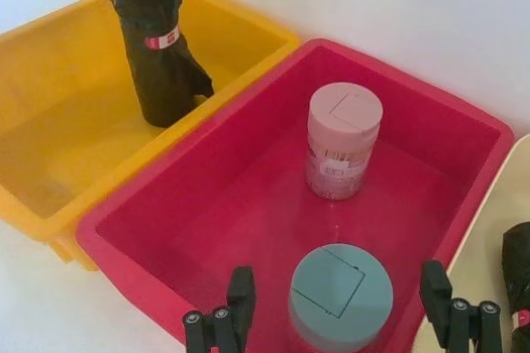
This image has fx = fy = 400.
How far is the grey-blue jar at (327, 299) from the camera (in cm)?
19.0
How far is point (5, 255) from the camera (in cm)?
26.9
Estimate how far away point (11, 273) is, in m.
0.264
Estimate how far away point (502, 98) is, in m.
0.305
